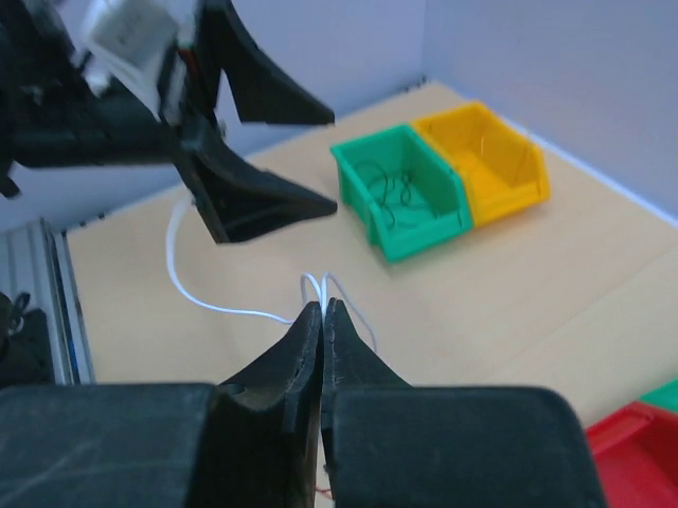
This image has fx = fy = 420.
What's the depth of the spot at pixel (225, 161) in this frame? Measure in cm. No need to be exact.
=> approx. 23 cm
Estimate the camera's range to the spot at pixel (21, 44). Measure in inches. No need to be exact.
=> approx. 9 in
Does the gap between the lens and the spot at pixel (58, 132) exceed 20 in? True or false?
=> false
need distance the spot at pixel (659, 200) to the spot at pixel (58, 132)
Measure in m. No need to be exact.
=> approx. 0.66 m
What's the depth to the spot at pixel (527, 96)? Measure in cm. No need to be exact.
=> approx. 66 cm
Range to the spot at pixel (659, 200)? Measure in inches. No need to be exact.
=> approx. 22 in
